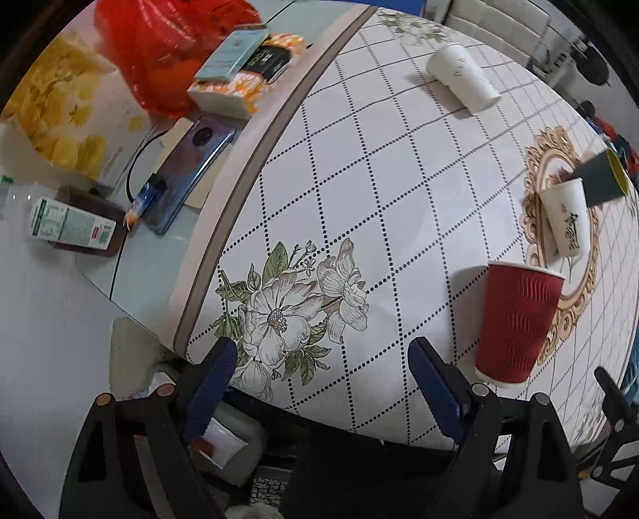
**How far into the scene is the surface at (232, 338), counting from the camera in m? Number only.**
0.230

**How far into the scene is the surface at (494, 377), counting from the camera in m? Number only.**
0.170

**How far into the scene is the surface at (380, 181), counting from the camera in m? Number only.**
0.230

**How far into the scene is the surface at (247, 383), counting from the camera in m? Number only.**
0.224

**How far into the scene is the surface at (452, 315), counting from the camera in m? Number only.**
0.216

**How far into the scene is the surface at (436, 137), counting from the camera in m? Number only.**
0.228

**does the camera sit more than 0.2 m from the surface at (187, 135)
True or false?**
True

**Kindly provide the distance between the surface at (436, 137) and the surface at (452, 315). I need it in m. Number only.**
0.197

